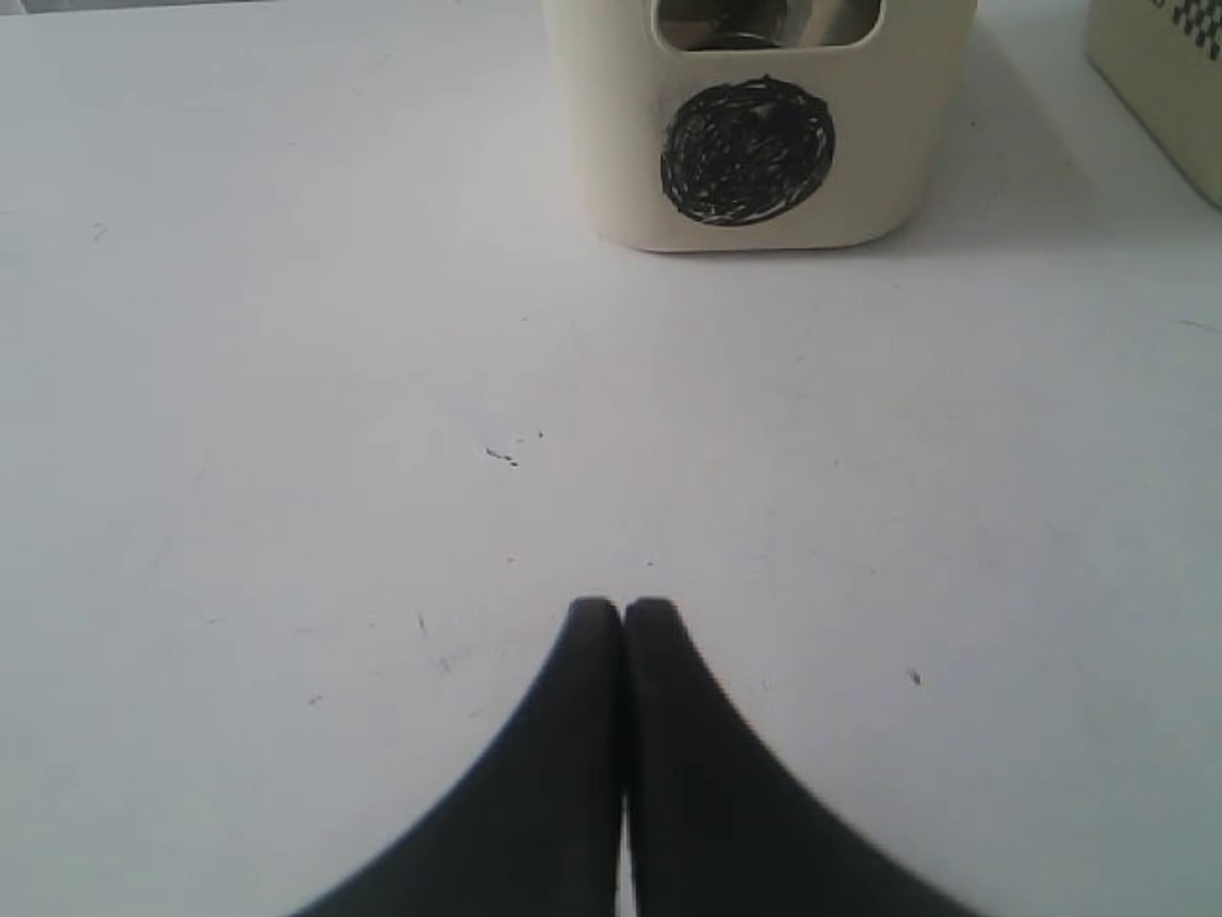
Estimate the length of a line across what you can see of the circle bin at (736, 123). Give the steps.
True size ≈ 14.2 cm
Edges: (568, 125), (940, 125)
Size in the image = 940 - 568 = 372 px
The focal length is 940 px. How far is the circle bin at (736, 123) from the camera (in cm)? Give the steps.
Depth = focal length · true size / size in the image = 940 · 14.2 / 372 = 35.9 cm
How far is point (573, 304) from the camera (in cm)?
38.3
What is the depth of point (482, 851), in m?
0.067
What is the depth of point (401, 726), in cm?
24.6
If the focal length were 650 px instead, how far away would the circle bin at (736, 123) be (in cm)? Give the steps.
Depth = focal length · true size / size in the image = 650 · 14.2 / 372 = 24.8 cm
